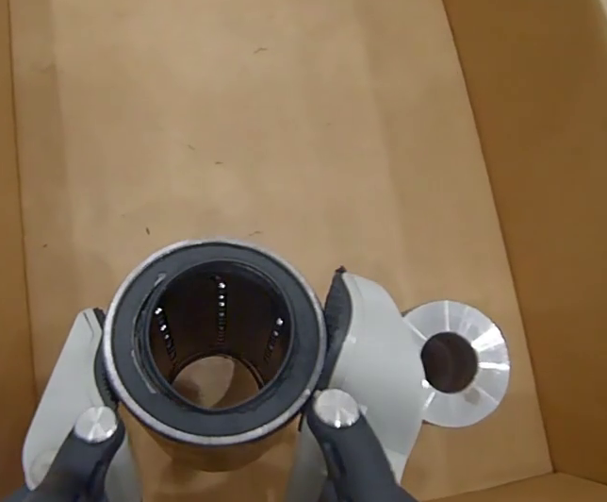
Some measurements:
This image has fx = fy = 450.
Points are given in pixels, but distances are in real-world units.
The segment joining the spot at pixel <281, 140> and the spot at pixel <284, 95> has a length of twenty-one millimetres.
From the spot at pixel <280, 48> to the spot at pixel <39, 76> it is one hundred seven millimetres.
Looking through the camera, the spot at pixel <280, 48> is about two hundred sixteen millimetres away.
